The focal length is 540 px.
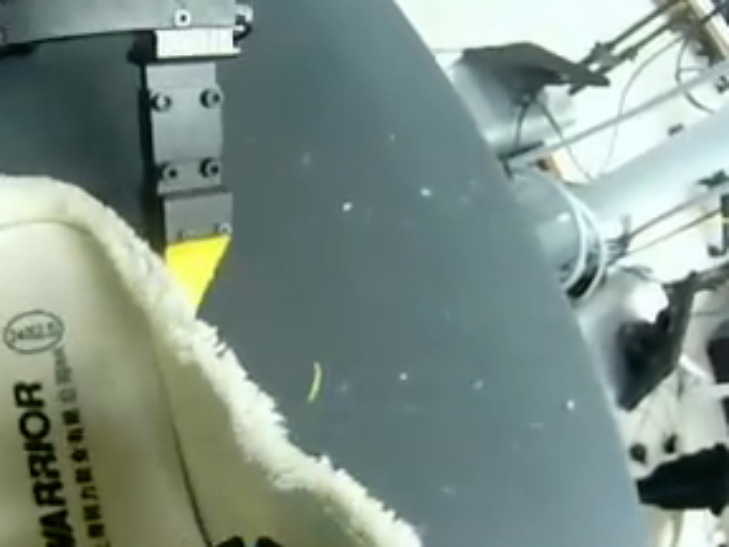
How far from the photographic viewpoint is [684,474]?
1010 mm

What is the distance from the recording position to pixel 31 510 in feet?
0.358

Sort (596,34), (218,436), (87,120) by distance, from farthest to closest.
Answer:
(596,34)
(87,120)
(218,436)

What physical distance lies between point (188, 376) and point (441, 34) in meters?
1.597

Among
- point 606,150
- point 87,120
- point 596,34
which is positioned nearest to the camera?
point 87,120

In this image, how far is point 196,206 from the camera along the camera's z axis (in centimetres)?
13.9

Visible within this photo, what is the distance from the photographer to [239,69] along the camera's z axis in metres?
0.218

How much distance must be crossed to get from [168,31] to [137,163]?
0.077 meters

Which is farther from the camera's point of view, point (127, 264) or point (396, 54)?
point (396, 54)

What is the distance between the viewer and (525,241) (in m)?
0.268

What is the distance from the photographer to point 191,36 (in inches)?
4.75

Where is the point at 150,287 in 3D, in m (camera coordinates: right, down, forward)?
(-0.052, 0.003, 0.125)

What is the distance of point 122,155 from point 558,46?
6.852ft

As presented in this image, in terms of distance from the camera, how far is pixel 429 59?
0.922ft

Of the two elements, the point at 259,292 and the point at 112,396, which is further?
the point at 259,292

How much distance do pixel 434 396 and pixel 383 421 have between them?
2.6cm

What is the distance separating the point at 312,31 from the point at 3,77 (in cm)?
14.4

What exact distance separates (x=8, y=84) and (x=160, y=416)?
0.478 ft

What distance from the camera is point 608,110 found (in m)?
1.868

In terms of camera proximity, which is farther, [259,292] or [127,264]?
[259,292]

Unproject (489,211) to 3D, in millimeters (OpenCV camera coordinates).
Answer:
(63, -31, 261)

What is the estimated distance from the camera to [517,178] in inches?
37.40

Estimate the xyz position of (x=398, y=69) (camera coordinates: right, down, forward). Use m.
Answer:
(0.021, -0.105, 0.265)
